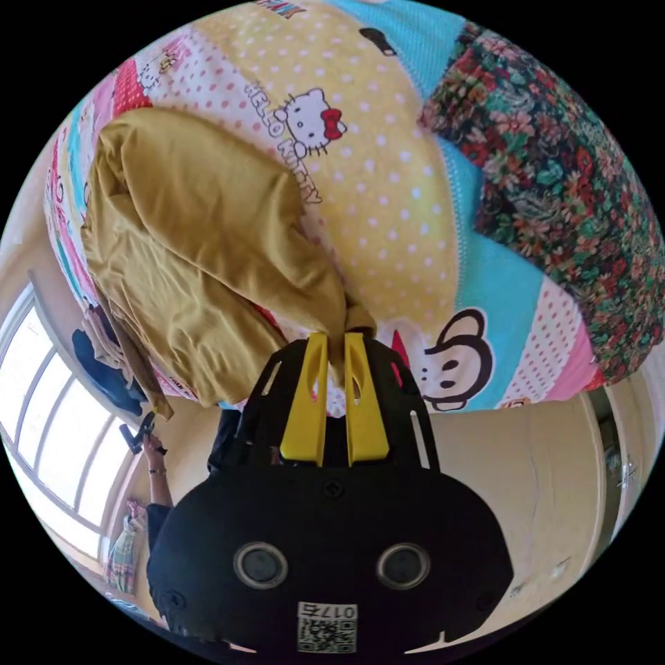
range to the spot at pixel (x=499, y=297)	18 cm.
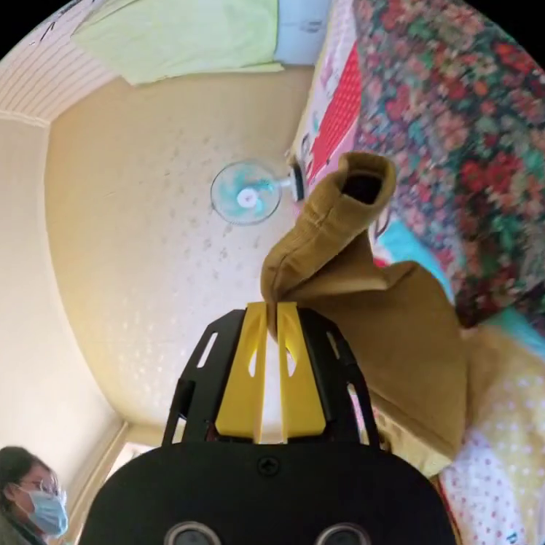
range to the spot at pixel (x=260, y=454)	4 cm.
